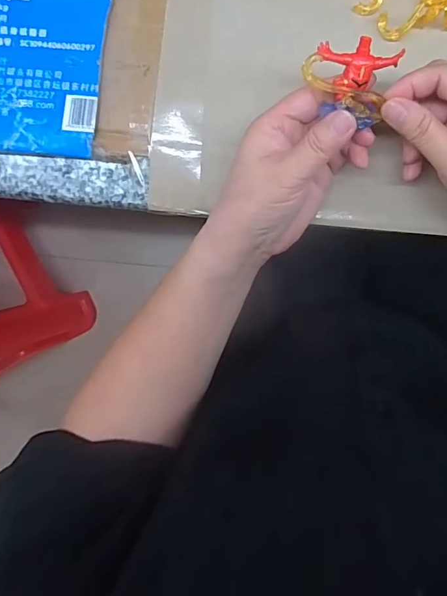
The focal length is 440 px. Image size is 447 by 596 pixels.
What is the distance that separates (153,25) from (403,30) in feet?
0.599

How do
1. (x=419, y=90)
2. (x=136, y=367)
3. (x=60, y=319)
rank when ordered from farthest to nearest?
(x=60, y=319) > (x=136, y=367) > (x=419, y=90)

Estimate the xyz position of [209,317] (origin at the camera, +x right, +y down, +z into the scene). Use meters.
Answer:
(-0.006, 0.008, 0.307)

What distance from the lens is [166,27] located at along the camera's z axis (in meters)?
0.295

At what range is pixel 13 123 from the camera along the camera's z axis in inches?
12.97

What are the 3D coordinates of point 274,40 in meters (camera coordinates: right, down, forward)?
(0.035, -0.185, 0.280)

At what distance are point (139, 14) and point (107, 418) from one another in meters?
0.283

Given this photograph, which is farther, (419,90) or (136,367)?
(136,367)

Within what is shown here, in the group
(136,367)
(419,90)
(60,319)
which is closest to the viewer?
(419,90)

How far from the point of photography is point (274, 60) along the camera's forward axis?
0.283 m

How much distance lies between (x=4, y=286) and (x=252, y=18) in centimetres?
109.4

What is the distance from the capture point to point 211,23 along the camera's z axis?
0.286 metres

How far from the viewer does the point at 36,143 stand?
0.331 metres

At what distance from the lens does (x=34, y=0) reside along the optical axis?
0.313m

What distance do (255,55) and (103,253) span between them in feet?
3.085

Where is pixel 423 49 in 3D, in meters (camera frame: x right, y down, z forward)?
(0.138, -0.171, 0.254)

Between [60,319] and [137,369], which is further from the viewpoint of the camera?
[60,319]

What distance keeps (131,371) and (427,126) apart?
0.248 meters

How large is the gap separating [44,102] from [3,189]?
0.073 meters

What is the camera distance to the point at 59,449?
13.52 inches

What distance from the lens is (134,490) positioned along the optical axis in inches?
11.80

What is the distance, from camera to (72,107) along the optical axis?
31.8 centimetres
